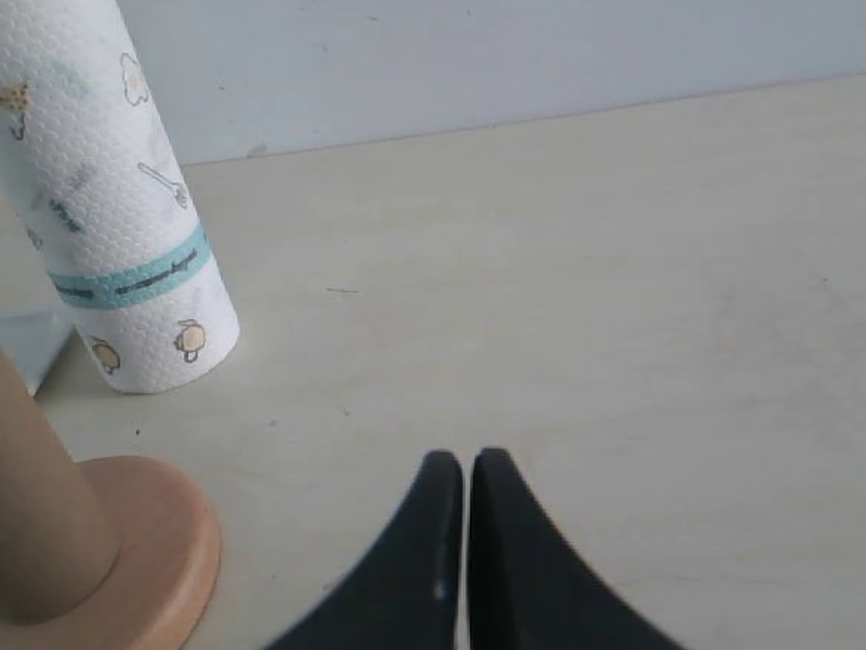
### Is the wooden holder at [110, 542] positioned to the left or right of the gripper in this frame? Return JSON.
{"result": "left"}

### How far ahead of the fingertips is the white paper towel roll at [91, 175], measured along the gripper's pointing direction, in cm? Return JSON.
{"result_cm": 25.6}

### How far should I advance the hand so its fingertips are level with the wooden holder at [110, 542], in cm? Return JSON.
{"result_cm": 15.4}

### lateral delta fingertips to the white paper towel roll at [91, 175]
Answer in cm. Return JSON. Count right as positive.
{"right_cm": -18.0}

